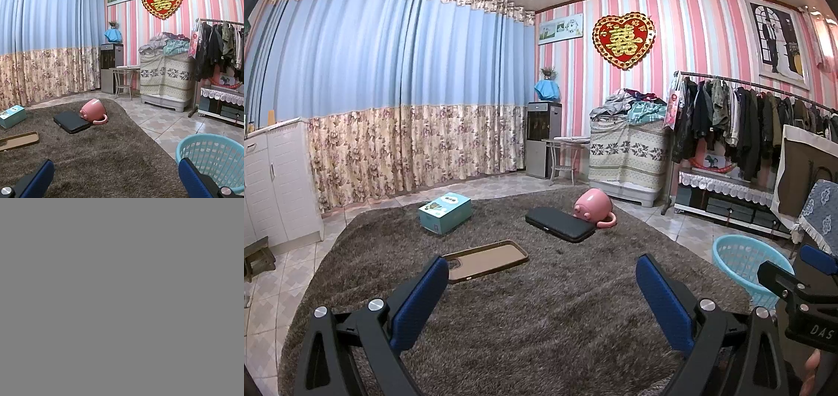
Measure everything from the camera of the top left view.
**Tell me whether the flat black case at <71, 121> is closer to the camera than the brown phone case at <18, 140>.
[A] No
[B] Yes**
[A]

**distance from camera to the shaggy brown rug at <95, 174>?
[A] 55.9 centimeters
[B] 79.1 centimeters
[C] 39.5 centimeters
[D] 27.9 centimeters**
[D]

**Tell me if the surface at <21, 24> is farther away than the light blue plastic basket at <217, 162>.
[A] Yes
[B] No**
[A]

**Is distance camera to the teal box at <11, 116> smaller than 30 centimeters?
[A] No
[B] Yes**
[A]

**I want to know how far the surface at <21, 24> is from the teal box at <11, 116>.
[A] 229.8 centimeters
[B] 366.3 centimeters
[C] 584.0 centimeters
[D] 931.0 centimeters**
[A]

